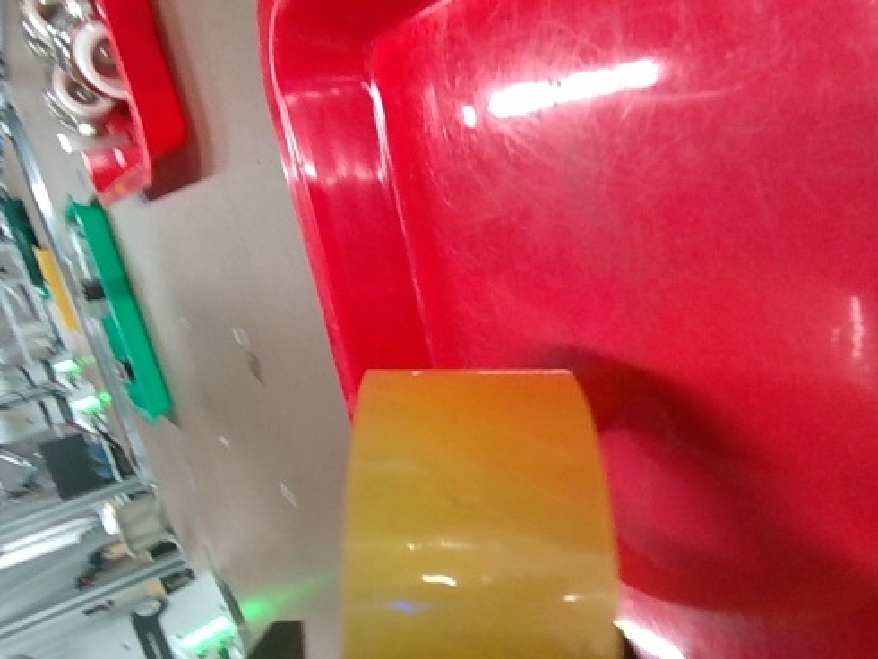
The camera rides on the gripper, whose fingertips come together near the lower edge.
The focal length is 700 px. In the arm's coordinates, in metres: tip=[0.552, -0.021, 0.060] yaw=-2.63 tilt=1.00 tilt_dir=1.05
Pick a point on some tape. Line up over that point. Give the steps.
Tape: pixel (479, 579)
Going straight down, the gripper lands at: (634, 545)
Error right in the image ≈ 0.021 m (measured in the arm's xy plane; from this camera angle, the point appears left of the landing spot)
Error up in the image ≈ 0.047 m (measured in the arm's xy plane; from this camera angle, the point appears below the landing spot)
Image right, in the arm's axes = (cos(yaw), sin(yaw)) = (cos(-2.63), sin(-2.63)) = (-0.872, -0.490)
Image up, in the arm's axes = (-sin(yaw), cos(yaw)) = (0.490, -0.872)
Move = error right * image right + error up * image up = 0.021 * (-0.872, -0.490) + 0.047 * (0.490, -0.872) = (0.005, -0.051) m
New position = tip + move = (0.552, -0.021) + (0.005, -0.051) = (0.557, -0.072) m
Length of the move = sqrt(0.005^2 + (-0.051)^2) = 0.051 m
Lined up to begin with (within 0.02 m)? 0.051 >= 0.02, so no
